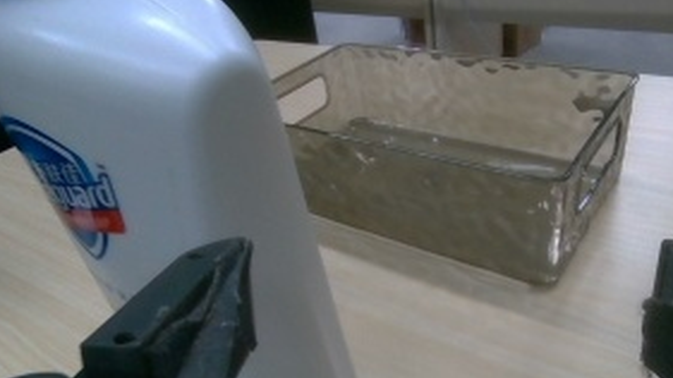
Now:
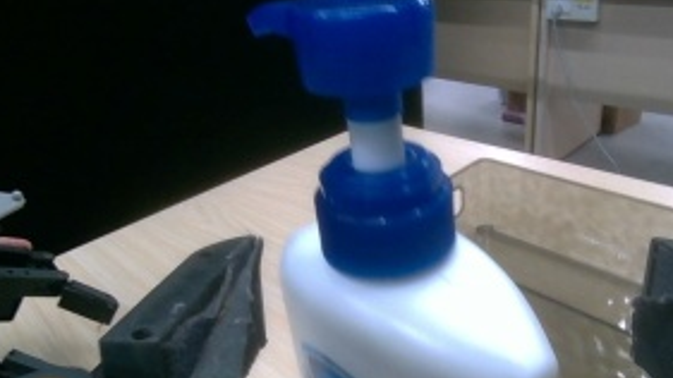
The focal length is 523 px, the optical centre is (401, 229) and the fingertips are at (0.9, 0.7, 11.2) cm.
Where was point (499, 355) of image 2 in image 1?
[167, 43]
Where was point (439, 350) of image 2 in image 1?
[95, 51]
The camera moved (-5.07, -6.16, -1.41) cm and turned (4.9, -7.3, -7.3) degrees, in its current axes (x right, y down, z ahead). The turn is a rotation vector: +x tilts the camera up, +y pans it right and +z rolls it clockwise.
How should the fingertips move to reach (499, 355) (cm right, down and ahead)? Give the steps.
In image 1: (167, 43)
Lens distortion: small
With the camera's turn undone = (167, 43) rotated by (-4.9, 7.3, 7.3) degrees = (269, 77)
Disparity in y = 77 − 355 = -278 px
Pixels from centre = 77 − 229 = -152 px
Depth = (focal length × move down − pixels from centre × move ahead) ÷ disparity = (523 × (-6.16) − (-152) × (-1.41)) ÷ (-278) = (-3221.68 − 214.32) ÷ (-278) = -3436 ÷ (-278) = 12.4 cm
Right of the camera = (x − centre x) × depth ÷ focal length = (499 − 401) × 12.4 ÷ 523 = 2.3 cm
Down from the camera = (y − centre y) × depth ÷ focal length = (355 − 229) × 12.4 ÷ 523 = 3.0 cm
Offset = (right, down, depth) − fingertips = (2.3, 3.0, 12.4) − (0.9, 0.7, 11.2) = (1.4, 2.3, 1.2) cm
Would closing now pinch that exact spot? no
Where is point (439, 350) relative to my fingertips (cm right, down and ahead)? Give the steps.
In image 1: (95, 51)
Lens distortion: small
With the camera's turn undone = (95, 51) rotated by (-4.9, 7.3, 7.3) degrees = (205, 78)
Disparity in y = 78 − 350 = -272 px
Pixels from centre = 78 − 229 = -151 px
Depth = (focal length × move down − pixels from centre × move ahead) ÷ disparity = (523 × (-6.16) − (-151) × (-1.41)) ÷ (-272) = (-3221.68 − 212.91) ÷ (-272) = -3434.59 ÷ (-272) = 12.6 cm
Right of the camera = (x − centre x) × depth ÷ focal length = (439 − 401) × 12.6 ÷ 523 = 0.9 cm
Down from the camera = (y − centre y) × depth ÷ focal length = (350 − 229) × 12.6 ÷ 523 = 2.9 cm
Offset = (right, down, depth) − fingertips = (0.9, 2.9, 12.6) − (0.9, 0.7, 11.2) = (0.0, 2.2, 1.4) cm
Would closing now pinch that exact spot? no
